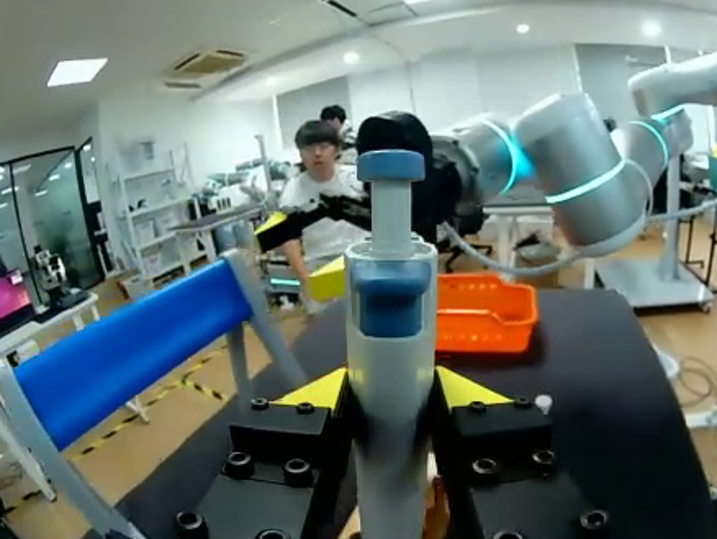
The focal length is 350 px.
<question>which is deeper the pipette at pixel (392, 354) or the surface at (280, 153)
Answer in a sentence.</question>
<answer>Between the pipette at pixel (392, 354) and the surface at (280, 153), the one lying at greater depth is the surface at (280, 153).</answer>
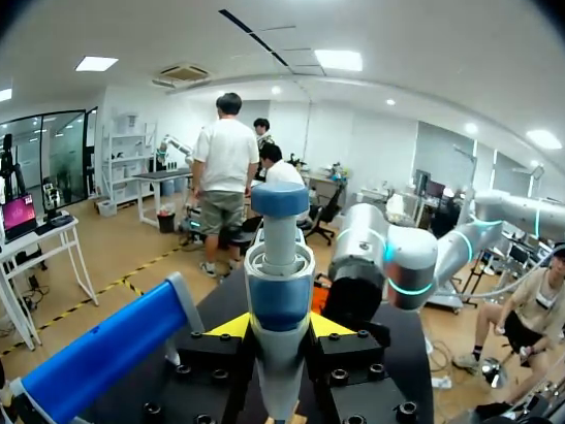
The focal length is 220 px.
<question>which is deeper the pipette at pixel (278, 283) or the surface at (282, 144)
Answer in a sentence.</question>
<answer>Between the pipette at pixel (278, 283) and the surface at (282, 144), the one lying at greater depth is the surface at (282, 144).</answer>
